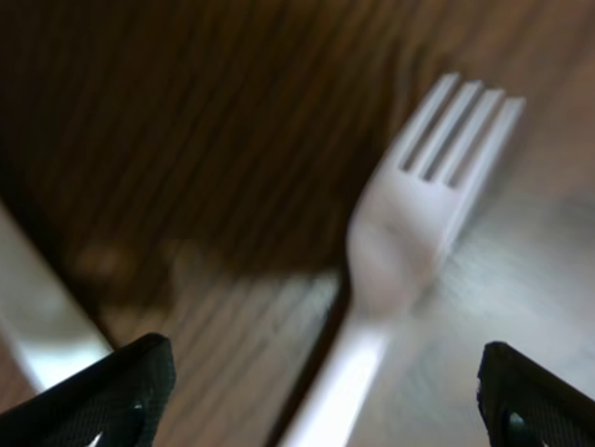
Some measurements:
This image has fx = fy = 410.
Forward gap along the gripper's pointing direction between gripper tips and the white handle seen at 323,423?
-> 1.8 cm
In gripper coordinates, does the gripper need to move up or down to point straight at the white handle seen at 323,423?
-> down
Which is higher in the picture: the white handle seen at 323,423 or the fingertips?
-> the fingertips
